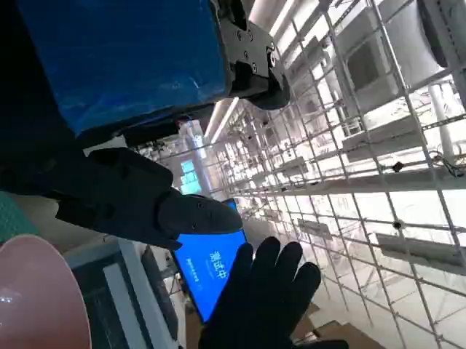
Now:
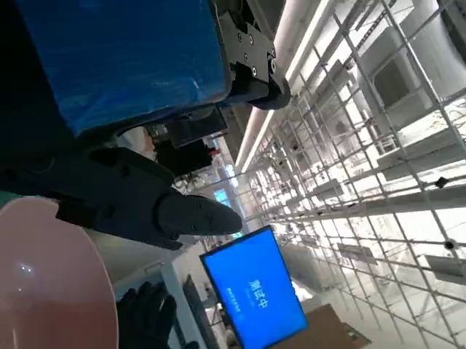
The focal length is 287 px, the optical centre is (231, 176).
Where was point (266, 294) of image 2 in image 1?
[225, 265]
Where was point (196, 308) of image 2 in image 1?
[155, 279]
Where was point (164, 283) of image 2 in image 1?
[121, 252]
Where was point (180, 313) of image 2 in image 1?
[137, 282]
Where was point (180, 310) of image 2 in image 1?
[137, 280]
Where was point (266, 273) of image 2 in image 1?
[227, 245]
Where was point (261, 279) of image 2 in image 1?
[221, 251]
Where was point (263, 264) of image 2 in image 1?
[225, 236]
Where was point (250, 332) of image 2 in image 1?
[207, 301]
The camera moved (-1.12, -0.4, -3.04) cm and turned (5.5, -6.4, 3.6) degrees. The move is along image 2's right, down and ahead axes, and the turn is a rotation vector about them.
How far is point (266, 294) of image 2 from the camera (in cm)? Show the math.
Match in image 1: (225, 265)
Lens distortion: small
With the camera's turn undone = (225, 265) rotated by (-5.5, 6.4, -3.6) degrees = (264, 296)
Shift in x = 264 - 266 = -2 px, too small to triangulate
Estimated depth: about 125.9 cm
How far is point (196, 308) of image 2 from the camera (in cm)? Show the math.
Match in image 1: (155, 279)
Lens distortion: small
With the camera's turn undone = (155, 279) rotated by (-5.5, 6.4, -3.6) degrees = (194, 312)
Shift in y = 312 - 308 = 4 px, too small to triangulate
Estimated depth: about 116.7 cm
